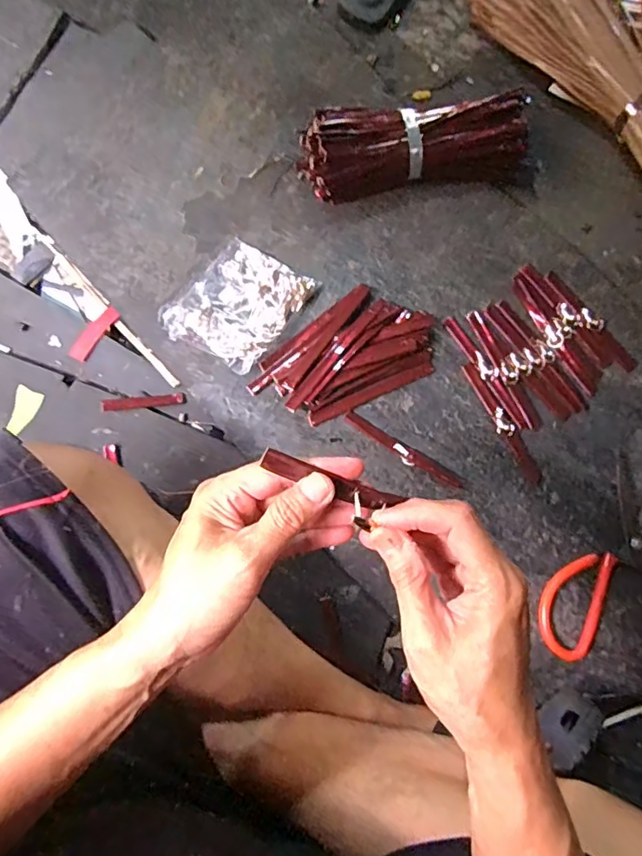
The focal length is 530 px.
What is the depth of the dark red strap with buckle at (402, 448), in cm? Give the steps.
Opposite edges: (345, 416), (463, 487)
True size ≈ 14.6 cm
Size in the image = √((463 - 345)² + (487 - 416)²) = 138 px
Distance = focal length × true size / size in the image = 530 × 14.6 / 138 = 56.1 cm
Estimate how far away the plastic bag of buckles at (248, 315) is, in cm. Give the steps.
Opposite edges: (274, 257), (197, 349)
True size ≈ 13.3 cm
Size in the image = √((274 - 197)² + (349 - 257)²) = 120 px
Distance = focal length × true size / size in the image = 530 × 13.3 / 120 = 58.7 cm
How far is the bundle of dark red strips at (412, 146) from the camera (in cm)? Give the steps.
Opposite edges: (297, 161), (527, 139)
True size ≈ 26.5 cm
Size in the image = √((527 - 297)² + (161 - 139)²) = 231 px
Distance = focal length × true size / size in the image = 530 × 26.5 / 231 = 60.8 cm
